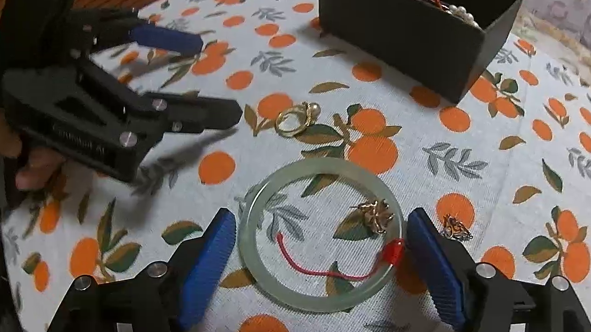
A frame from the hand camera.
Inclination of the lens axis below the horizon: 57°
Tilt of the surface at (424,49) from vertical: 2°
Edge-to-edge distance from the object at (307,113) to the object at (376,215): 5.3 centimeters
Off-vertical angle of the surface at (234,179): 90°
